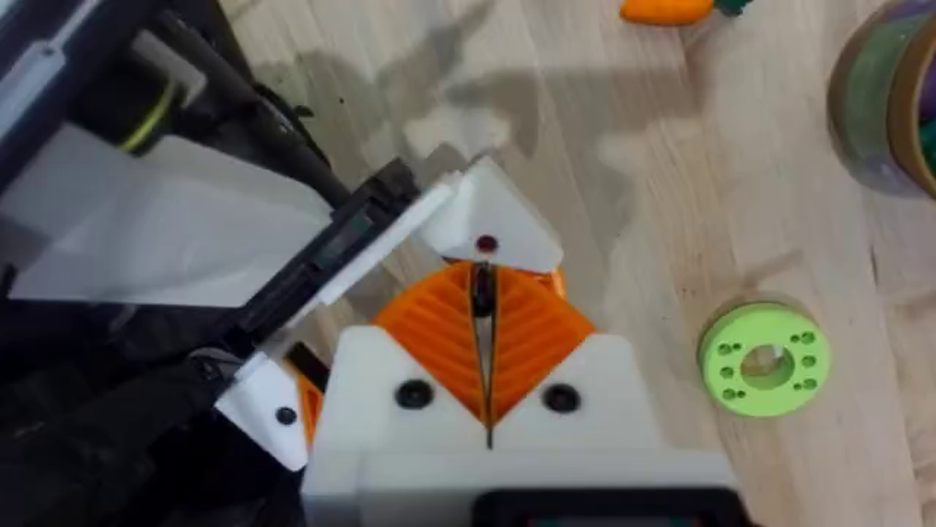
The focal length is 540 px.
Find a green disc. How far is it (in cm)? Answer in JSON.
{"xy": [762, 388], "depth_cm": 40.1}
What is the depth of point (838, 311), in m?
0.40
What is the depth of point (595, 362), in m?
0.14
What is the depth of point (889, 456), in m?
0.43
